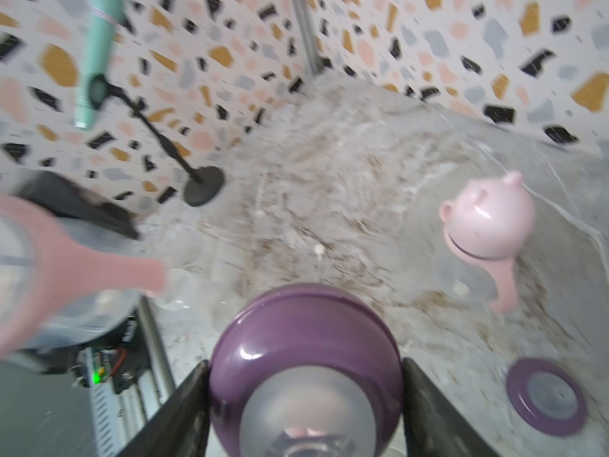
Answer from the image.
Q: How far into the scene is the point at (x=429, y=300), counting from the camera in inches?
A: approx. 14.5in
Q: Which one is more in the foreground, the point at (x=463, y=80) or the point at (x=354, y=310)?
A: the point at (x=354, y=310)
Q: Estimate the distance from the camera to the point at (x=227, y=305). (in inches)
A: approx. 18.4in
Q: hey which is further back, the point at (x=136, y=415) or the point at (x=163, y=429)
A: the point at (x=136, y=415)
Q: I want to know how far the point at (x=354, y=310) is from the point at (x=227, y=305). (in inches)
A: approx. 16.9in
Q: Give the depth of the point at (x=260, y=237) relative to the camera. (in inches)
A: approx. 20.5in
